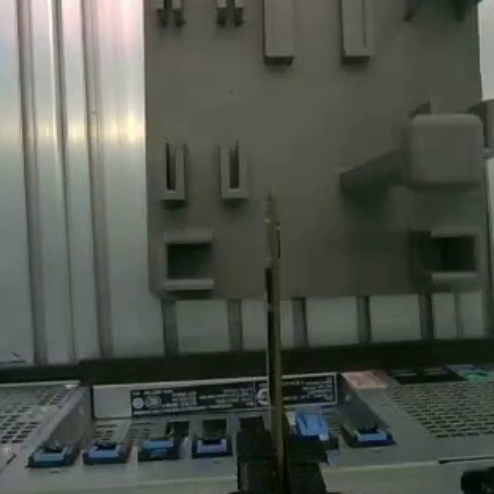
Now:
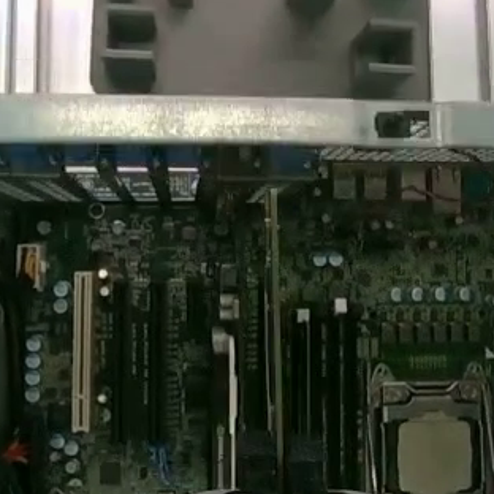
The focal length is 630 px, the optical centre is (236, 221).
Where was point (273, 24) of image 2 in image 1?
[328, 219]
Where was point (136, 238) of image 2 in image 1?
hidden
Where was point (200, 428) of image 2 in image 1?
out of view
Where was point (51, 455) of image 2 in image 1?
out of view
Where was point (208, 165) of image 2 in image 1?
hidden
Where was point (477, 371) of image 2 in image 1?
out of view
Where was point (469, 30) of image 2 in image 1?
out of view
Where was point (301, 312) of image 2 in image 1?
out of view
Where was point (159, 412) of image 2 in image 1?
out of view
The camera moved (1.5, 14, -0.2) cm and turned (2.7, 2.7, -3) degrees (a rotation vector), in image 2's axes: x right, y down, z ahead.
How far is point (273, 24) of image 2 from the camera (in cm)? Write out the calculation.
Match in image 1: (328, 219)
Lens distortion: small
Corrected for the turn = (328, 219) rotated by (-2.7, -2.7, 3) degrees = (297, 253)
Shift in y = 253 - 24 = 229 px
Pixels from centre = 253 - 221 = 32 px
Depth = (focal length · move down - pixels from centre · move ahead) / shift = (630 · 14 - 32 · (-0.2)) / 229 = (8820 - (-6.4)) / 229 = 8826.4 / 229 = 38.5 cm
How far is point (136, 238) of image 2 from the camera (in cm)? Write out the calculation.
Match in image 1: hidden, so can't triangulate
Depth ≈ 35.9 cm
